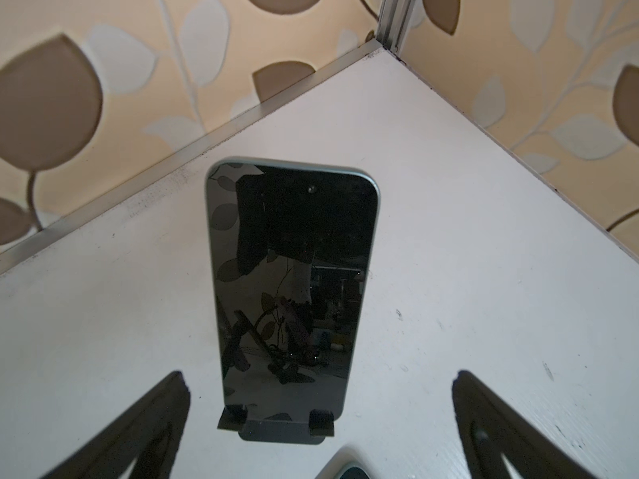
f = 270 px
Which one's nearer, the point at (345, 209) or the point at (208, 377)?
The point at (345, 209), I think.
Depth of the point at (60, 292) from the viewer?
Somewhere near 0.248 m.
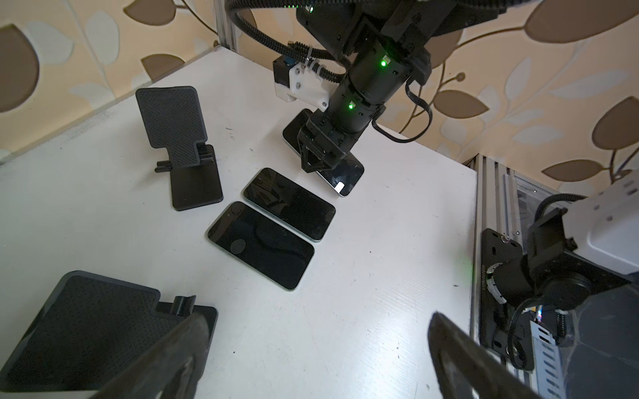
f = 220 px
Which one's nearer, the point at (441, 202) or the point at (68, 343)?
The point at (68, 343), I think.
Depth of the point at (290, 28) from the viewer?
Somewhere near 0.553 m.
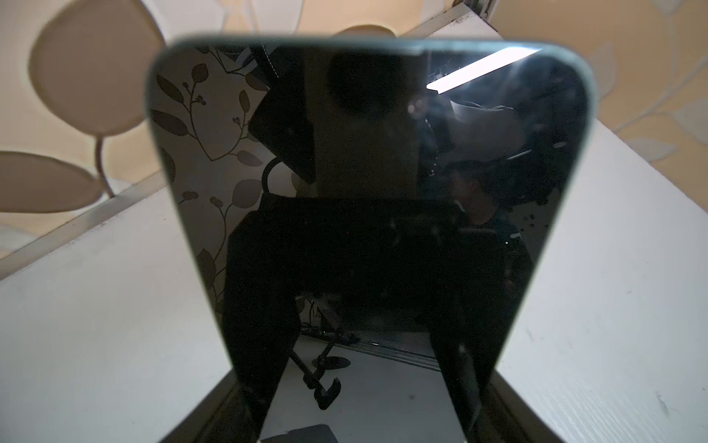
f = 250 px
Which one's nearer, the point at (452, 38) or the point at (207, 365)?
The point at (207, 365), I think.
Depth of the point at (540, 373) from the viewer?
Somewhere near 0.196 m.
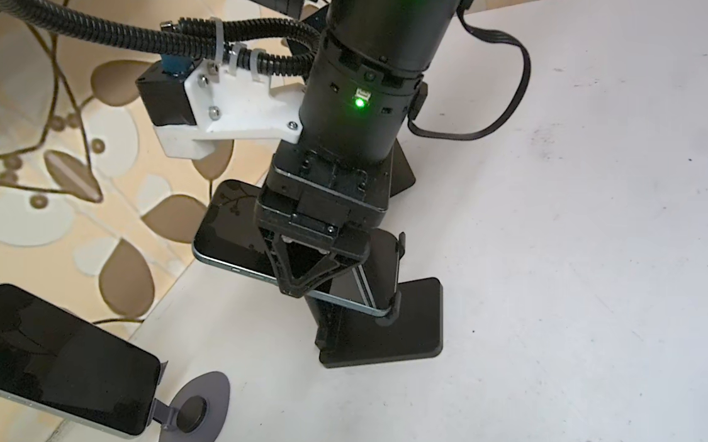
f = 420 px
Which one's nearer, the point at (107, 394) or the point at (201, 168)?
The point at (107, 394), I think.
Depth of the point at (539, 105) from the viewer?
Somewhere near 0.471 m.
